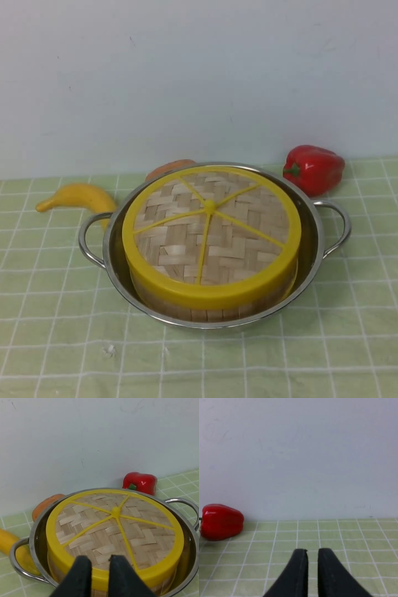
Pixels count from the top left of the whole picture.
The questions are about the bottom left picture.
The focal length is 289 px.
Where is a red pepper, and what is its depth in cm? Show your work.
Location: (139, 482)
Edges: (124, 478), (155, 486)
Size in pixels = √((155 − 124)² + (486 − 478)²) = 32 px
Real size ≈ 7.1 cm
Distance from the camera = focal length × real size ÷ size in pixels = 289 × 7.1 ÷ 32 = 64.1 cm
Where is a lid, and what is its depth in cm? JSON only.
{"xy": [115, 530], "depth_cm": 42.6}
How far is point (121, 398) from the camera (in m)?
0.56
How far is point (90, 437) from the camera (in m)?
0.59
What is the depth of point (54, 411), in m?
0.52
